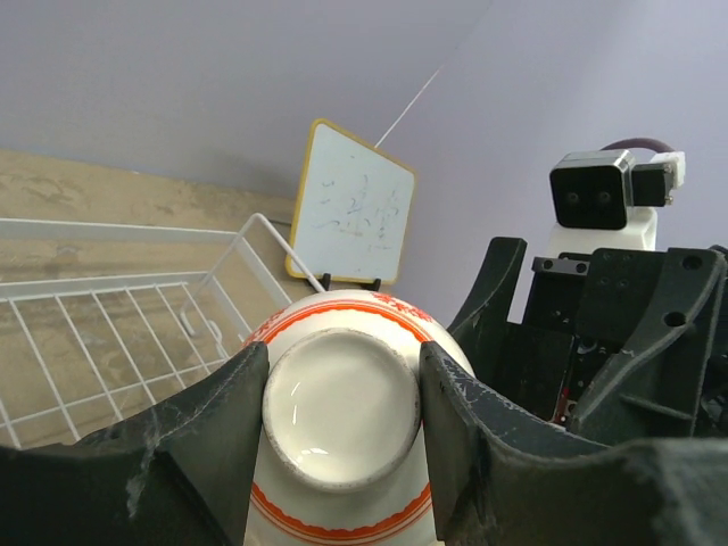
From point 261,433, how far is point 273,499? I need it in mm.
24 mm
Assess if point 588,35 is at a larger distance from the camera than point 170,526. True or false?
True
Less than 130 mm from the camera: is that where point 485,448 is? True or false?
True
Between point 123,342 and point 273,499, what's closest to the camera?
Point 273,499
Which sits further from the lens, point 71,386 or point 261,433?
Point 71,386
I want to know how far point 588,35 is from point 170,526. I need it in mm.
874 mm
